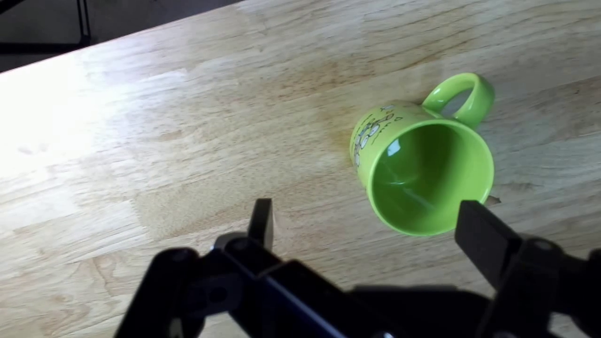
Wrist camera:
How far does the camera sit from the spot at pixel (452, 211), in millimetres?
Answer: ~254 millimetres.
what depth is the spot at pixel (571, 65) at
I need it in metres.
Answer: ~0.302 metres.
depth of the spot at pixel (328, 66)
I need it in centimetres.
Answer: ~30.0 centimetres.
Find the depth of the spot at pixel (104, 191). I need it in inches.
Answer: ~13.2 inches.
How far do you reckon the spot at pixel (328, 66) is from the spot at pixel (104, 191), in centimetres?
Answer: ~24.5 centimetres.
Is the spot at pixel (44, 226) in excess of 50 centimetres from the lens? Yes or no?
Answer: No.
